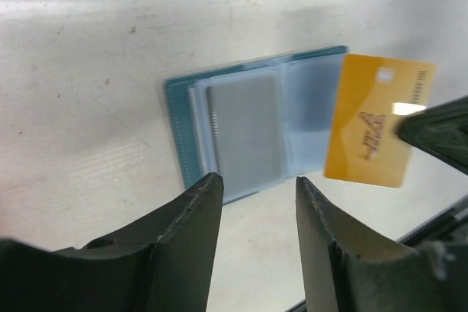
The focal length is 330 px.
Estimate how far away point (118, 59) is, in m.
0.194
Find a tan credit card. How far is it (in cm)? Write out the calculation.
Position in the image: (383, 88)
Edge pixels: (368, 183), (390, 59)
Size in pixels = sqrt((390 - 368)^2 + (183 - 59)^2) = 126 px
Real size ≈ 8.1 cm
Depth = focal length * real size / size in pixels = 330 * 8.1 / 126 = 21.2 cm
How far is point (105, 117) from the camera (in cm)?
19.9
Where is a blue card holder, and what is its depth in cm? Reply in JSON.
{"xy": [305, 73], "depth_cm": 27.3}
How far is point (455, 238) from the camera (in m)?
0.503
